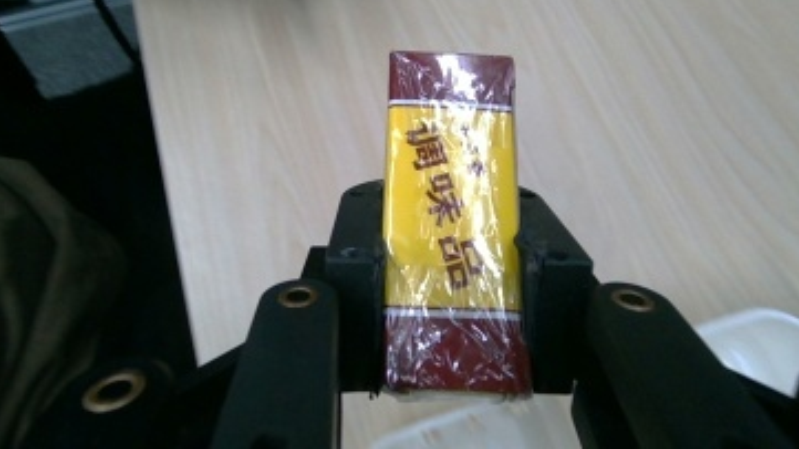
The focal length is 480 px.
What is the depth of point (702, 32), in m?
0.350
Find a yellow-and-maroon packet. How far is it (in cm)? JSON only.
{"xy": [457, 348], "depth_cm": 7.7}
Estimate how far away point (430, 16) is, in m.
0.361
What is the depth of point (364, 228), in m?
0.084
